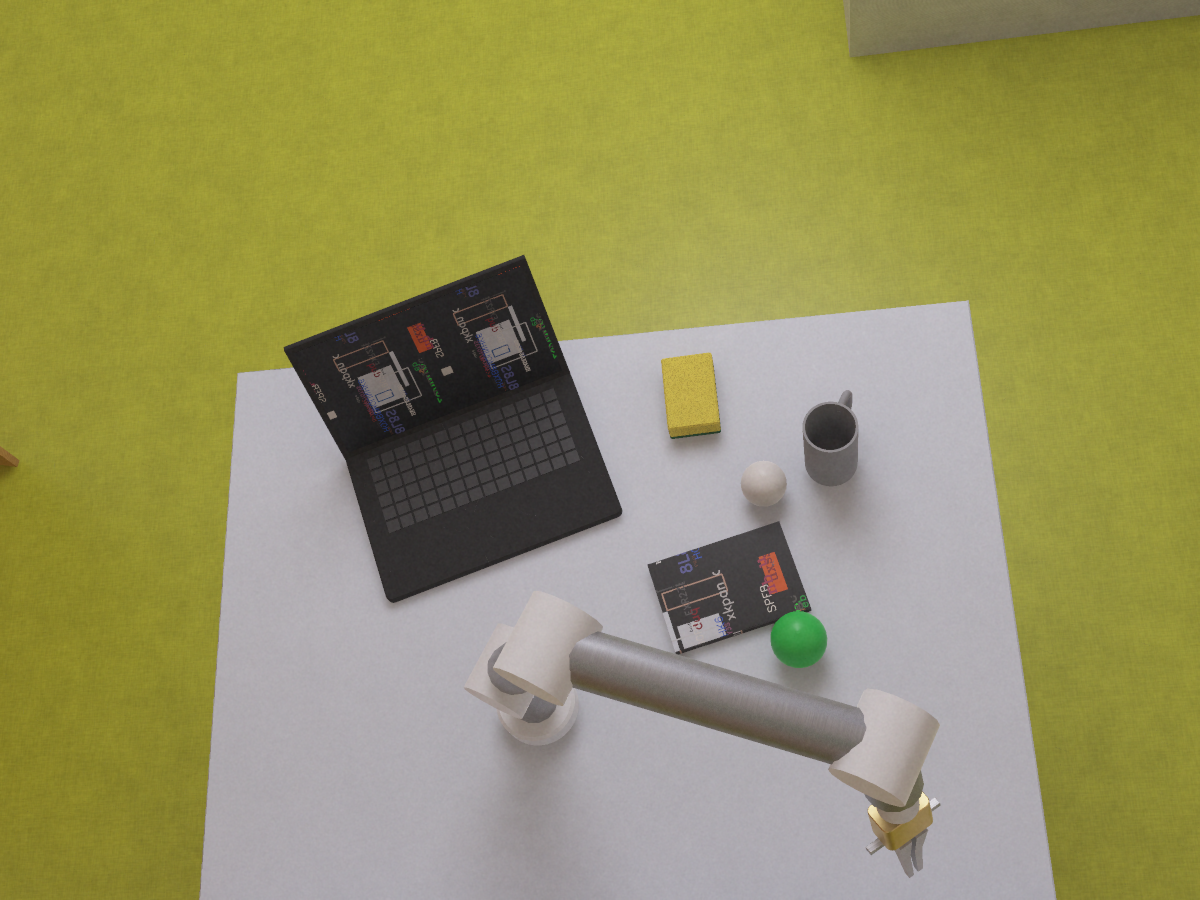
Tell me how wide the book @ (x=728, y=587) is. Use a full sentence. The real-world width of the book @ (x=728, y=587) is close to 0.4 feet.
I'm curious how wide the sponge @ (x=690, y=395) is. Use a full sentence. The sponge @ (x=690, y=395) is roughly 0.2 feet across.
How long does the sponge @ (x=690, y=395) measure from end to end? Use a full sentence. Taking its longest dimension, the sponge @ (x=690, y=395) measures about 0.4 feet.
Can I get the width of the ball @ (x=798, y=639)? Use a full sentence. In reality, the ball @ (x=798, y=639) is 0.2 feet wide.
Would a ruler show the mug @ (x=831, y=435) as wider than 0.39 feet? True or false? False.
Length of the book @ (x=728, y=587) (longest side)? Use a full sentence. Measured along its longest side, the book @ (x=728, y=587) is about 0.6 feet.
